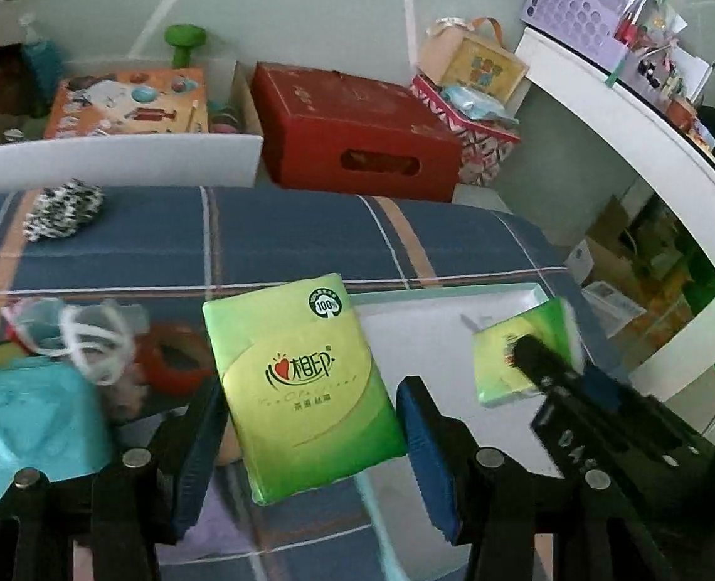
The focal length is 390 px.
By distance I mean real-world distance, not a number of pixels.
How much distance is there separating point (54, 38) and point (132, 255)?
20.73 inches

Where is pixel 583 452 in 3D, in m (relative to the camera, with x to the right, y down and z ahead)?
(0.073, 0.050, 0.099)

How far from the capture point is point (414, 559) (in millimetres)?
229

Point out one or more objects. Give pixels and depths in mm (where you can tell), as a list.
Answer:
- red ring (178,356)
- blue plaid cover (285,237): 391 mm
- teal pouch (28,420): 127 mm
- green tissue pack (308,388): 104 mm

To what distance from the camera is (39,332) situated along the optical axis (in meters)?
0.16

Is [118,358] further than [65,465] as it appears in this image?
Yes

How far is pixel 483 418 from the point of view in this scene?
32.8cm

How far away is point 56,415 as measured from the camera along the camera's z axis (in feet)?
0.45

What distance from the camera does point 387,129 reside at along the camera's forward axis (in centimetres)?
56.3

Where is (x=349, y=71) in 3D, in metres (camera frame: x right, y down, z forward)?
(-0.005, -0.453, 0.710)

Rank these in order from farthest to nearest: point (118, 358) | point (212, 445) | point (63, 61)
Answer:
point (63, 61), point (118, 358), point (212, 445)

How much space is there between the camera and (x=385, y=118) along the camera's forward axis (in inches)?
23.12

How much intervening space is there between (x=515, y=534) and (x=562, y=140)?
4.422 ft

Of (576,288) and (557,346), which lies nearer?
(557,346)

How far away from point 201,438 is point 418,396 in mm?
59

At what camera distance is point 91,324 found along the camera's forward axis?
7.02 inches

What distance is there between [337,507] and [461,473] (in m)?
0.20

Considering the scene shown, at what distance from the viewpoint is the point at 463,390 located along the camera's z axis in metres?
0.34
